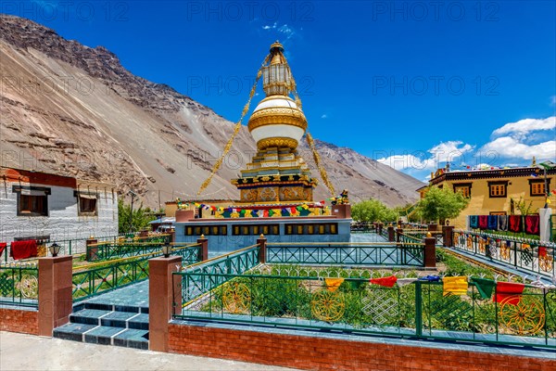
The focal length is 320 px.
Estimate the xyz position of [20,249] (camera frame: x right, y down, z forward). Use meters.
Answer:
(-15.03, 3.71, 18.47)

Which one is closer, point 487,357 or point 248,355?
point 487,357

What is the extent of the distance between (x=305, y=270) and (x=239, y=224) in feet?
27.4

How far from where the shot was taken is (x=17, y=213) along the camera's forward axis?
64.0 ft

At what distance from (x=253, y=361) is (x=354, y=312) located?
2.45 m

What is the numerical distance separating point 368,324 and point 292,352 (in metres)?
1.73

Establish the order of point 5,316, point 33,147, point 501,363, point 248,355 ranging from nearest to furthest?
1. point 501,363
2. point 248,355
3. point 5,316
4. point 33,147

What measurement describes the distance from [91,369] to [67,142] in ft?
266

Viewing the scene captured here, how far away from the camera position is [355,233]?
1150 inches

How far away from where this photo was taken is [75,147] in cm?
7400

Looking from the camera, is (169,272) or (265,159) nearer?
(169,272)

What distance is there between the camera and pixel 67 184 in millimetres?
22609

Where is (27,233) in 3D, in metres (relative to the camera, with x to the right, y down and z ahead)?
(-15.93, 3.03, 20.08)

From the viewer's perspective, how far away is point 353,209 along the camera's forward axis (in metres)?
50.5

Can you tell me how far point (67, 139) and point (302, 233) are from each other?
78.4 metres

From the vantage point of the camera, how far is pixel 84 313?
865 cm

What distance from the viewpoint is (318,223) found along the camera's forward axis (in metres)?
18.3

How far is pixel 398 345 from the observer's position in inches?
230

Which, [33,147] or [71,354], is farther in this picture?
[33,147]

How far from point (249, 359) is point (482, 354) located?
14.3 ft

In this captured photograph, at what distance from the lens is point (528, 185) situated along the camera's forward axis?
33.4 meters

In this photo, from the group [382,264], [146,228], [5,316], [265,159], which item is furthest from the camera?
[146,228]

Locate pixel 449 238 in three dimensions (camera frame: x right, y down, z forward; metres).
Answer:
(10.84, 3.36, 19.92)
